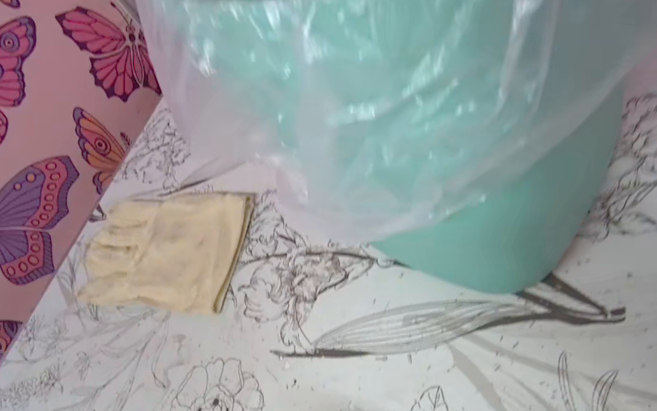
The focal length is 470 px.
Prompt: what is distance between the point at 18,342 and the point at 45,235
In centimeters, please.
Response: 16.4 cm.

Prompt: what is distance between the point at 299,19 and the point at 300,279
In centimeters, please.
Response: 30.4 cm.

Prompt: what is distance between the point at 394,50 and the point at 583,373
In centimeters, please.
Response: 24.7 cm.

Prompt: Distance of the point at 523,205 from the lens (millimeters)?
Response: 258 mm.

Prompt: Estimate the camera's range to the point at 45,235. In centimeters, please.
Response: 70.0 cm.

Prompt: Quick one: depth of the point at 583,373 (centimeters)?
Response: 29.4 cm.

